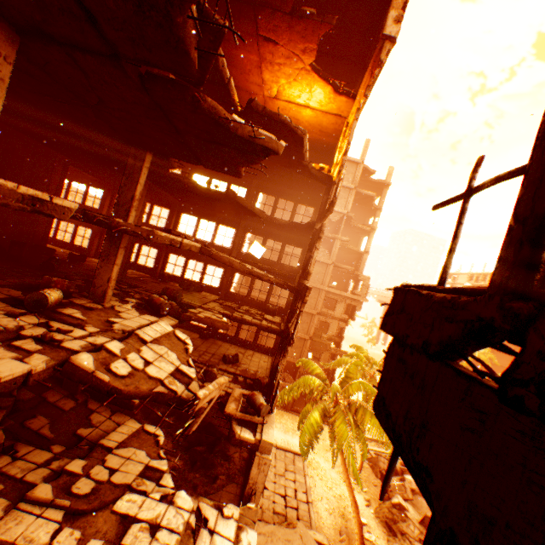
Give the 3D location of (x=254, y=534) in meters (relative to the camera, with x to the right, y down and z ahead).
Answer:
(-0.46, 6.55, 6.82)

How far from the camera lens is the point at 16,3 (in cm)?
421

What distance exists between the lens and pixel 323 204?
47.0 ft

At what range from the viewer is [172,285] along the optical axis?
17953 millimetres

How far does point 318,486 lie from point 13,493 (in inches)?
872

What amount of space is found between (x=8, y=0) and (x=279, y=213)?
39.3 m

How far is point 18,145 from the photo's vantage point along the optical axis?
12719mm

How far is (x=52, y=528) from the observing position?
527cm

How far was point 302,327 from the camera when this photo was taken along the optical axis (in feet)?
108

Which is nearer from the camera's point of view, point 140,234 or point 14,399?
point 140,234

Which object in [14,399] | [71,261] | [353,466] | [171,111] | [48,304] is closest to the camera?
[171,111]

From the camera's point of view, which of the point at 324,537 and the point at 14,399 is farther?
the point at 324,537

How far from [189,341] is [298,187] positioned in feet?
41.9

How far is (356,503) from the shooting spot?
17.0 meters

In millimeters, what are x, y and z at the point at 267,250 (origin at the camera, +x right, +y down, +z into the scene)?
(-566, -2625, 32938)

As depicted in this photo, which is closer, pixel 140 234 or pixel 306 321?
pixel 140 234

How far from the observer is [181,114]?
20.1 feet

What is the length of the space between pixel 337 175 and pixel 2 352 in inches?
491

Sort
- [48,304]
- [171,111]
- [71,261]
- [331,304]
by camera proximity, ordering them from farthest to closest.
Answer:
[331,304] → [71,261] → [48,304] → [171,111]

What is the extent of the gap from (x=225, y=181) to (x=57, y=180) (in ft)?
32.0

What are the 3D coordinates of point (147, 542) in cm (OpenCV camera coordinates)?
(-253, 546, 552)

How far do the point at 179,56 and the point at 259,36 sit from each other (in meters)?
9.05

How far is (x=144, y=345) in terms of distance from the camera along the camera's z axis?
304 inches
